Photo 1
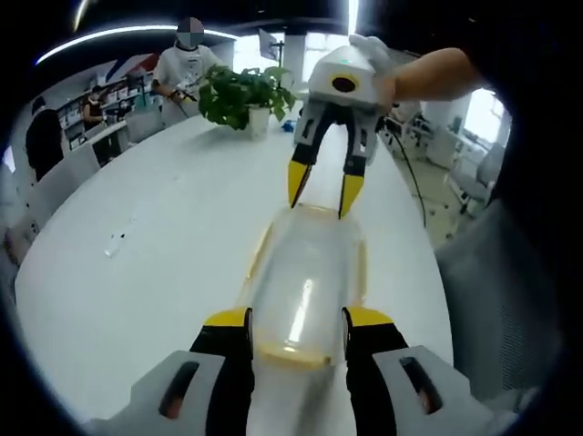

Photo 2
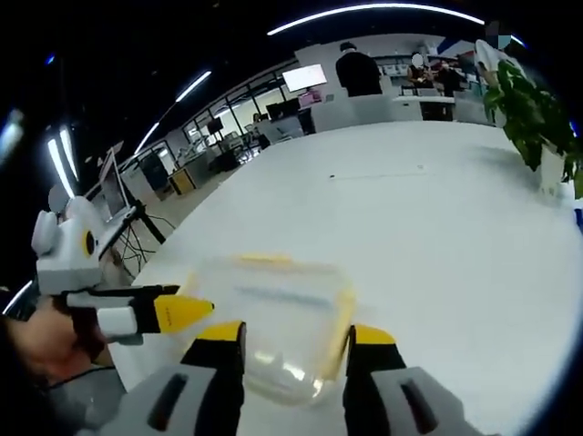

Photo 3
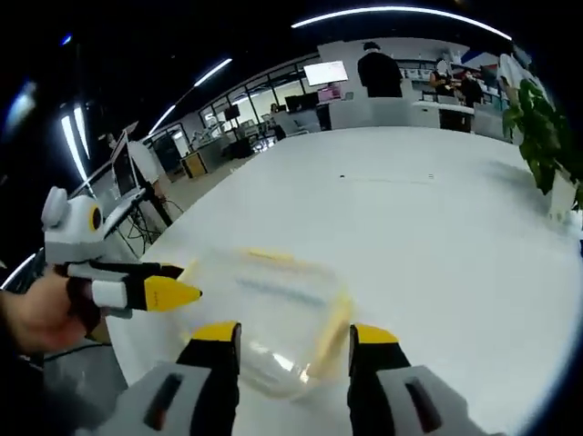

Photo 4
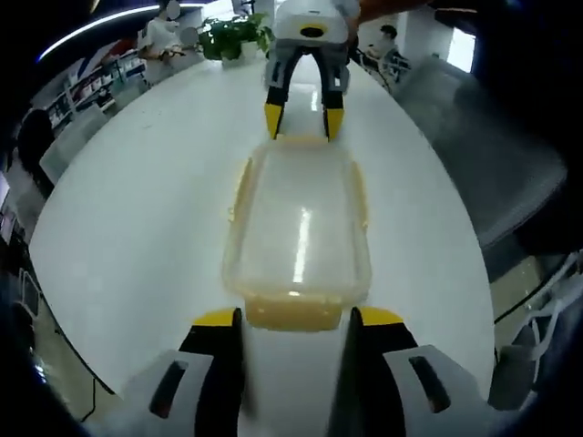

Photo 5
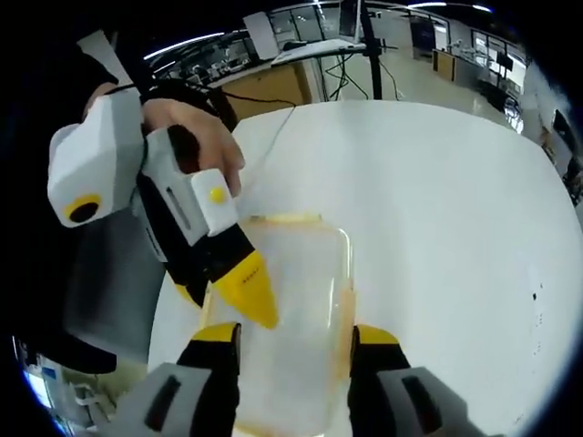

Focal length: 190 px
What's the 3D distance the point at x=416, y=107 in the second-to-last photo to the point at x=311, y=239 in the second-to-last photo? 41.2 cm
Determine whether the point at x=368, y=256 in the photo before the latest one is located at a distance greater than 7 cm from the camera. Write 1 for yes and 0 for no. 1
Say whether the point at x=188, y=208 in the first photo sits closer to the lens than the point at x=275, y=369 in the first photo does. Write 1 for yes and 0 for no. 0
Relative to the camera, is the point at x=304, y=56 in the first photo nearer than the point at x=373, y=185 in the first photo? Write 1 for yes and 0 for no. 0
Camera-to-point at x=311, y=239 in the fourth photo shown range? 15.3 cm
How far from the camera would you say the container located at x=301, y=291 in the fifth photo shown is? 20.1 cm
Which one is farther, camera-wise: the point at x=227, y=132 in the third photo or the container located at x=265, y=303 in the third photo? The point at x=227, y=132 in the third photo
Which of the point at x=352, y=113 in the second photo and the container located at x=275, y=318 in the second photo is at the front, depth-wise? The container located at x=275, y=318 in the second photo
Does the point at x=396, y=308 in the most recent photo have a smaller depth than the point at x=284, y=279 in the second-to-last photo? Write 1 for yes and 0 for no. 0
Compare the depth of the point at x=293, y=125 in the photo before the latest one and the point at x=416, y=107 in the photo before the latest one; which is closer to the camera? The point at x=293, y=125 in the photo before the latest one
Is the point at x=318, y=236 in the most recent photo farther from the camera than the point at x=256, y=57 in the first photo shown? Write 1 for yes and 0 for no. 0
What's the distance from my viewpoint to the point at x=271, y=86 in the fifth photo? 140.6 cm
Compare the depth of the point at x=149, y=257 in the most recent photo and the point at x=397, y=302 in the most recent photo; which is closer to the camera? The point at x=397, y=302 in the most recent photo
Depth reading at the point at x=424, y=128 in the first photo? 268.5 cm
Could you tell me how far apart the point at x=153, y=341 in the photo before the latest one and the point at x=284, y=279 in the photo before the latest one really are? 12.5 cm
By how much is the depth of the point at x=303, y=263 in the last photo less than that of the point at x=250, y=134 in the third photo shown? 435.0 cm
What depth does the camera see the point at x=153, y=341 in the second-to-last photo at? 9.7 cm
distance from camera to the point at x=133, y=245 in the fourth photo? 14.6 cm
